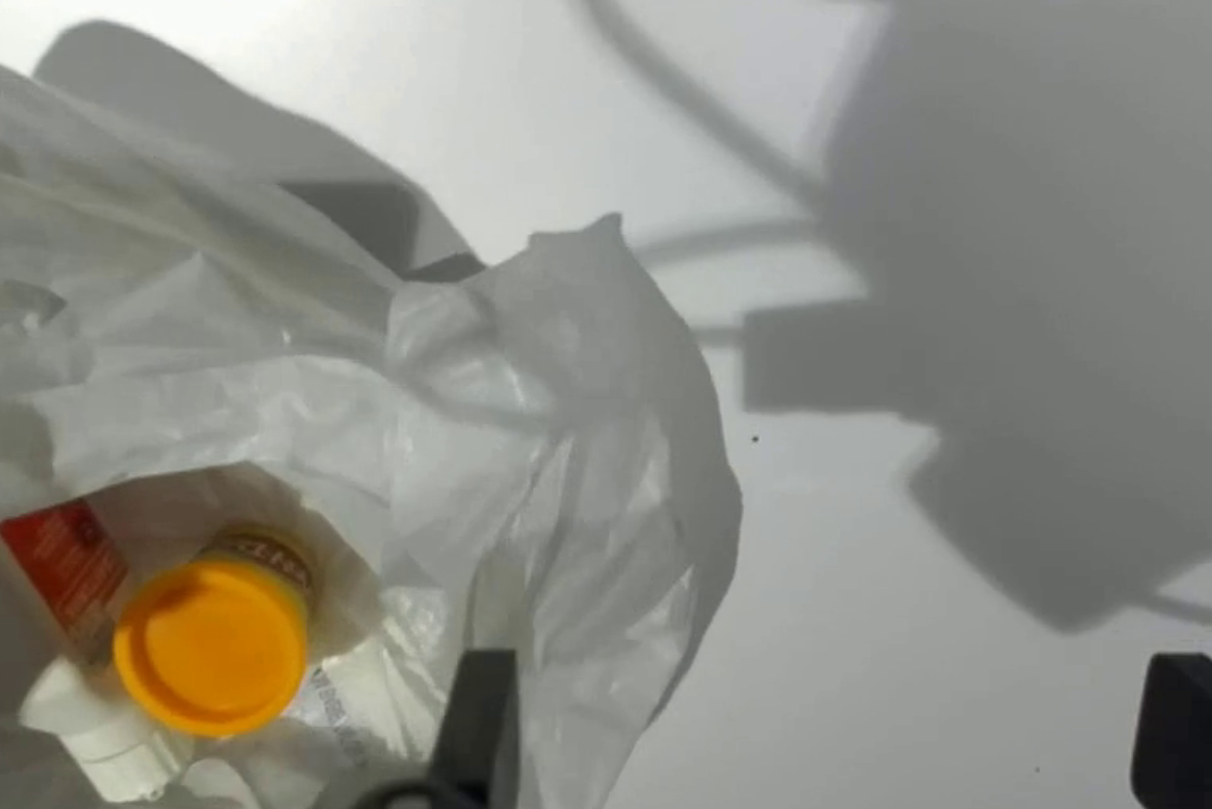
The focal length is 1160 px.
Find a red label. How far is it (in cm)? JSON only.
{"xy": [68, 562], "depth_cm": 32.4}
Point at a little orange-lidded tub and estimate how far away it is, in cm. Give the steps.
Position in the image: (214, 640)
Edges: (139, 701), (317, 574)
Span in pixels = √((317 − 139)² + (701 − 574)²) = 219 px
Real span ≈ 5.9 cm
Distance from the camera = focal length × real span ÷ span in pixels = 1160 × 5.9 ÷ 219 = 31.3 cm
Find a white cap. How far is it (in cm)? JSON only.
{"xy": [117, 740], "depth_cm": 33.6}
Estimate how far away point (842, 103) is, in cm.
31.4
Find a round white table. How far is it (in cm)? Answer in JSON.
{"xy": [894, 716], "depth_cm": 42.0}
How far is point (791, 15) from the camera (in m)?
0.302
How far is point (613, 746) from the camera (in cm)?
32.3
